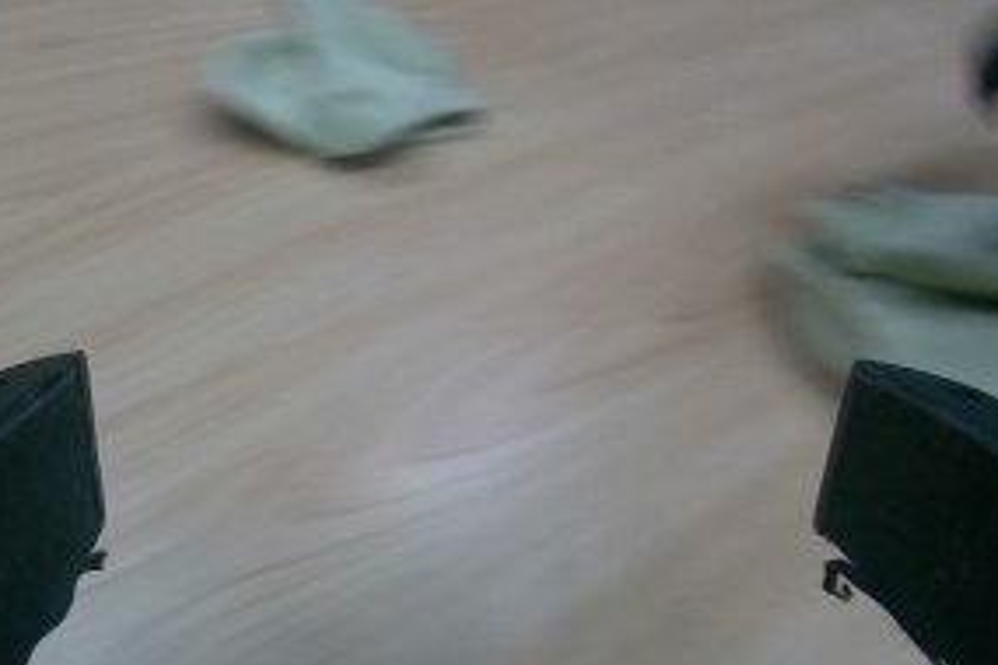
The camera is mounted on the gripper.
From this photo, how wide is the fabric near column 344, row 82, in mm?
Something like 72 mm.
